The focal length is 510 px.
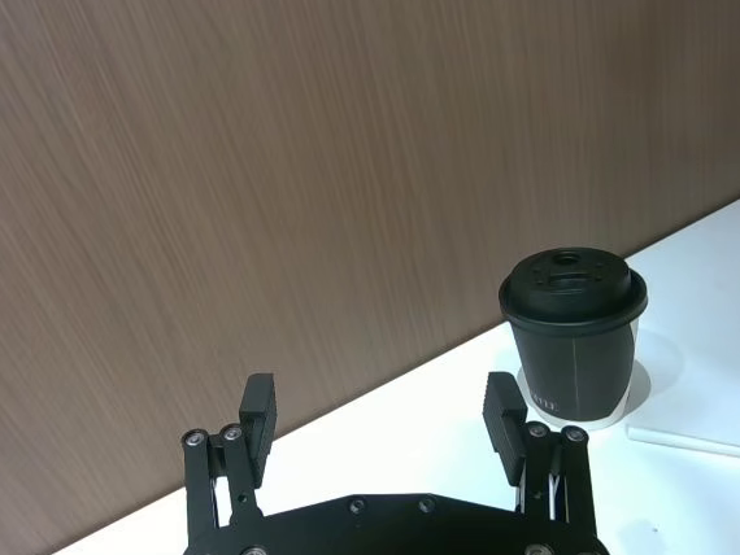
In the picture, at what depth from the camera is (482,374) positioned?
17.14 inches

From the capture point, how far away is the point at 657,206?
0.55 metres

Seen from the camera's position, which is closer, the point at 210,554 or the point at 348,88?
the point at 210,554

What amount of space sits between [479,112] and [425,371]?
8.94 inches

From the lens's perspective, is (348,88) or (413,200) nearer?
(348,88)

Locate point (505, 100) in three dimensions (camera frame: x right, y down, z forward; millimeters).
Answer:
(113, -148, 428)

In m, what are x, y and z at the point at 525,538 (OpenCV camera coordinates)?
(0.036, 0.061, 0.118)

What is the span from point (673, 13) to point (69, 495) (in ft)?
2.15

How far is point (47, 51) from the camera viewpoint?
0.28 metres

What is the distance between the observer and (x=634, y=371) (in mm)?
385

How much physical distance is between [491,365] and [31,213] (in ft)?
1.18

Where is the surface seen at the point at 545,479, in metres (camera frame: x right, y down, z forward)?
(0.051, 0.058, 0.146)

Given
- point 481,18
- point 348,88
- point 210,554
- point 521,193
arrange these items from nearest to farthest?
1. point 210,554
2. point 348,88
3. point 481,18
4. point 521,193

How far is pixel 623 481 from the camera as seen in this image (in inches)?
11.97

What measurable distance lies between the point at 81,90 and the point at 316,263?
7.52 inches

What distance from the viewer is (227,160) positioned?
34.6 centimetres

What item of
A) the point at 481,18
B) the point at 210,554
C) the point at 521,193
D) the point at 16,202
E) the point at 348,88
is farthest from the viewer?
the point at 521,193

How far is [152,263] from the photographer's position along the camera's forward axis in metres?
0.34

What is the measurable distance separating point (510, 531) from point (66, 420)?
0.34 meters

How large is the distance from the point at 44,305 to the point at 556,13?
446 mm

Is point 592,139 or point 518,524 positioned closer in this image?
point 518,524

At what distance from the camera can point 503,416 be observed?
163 mm

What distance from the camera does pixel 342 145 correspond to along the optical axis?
37.9cm
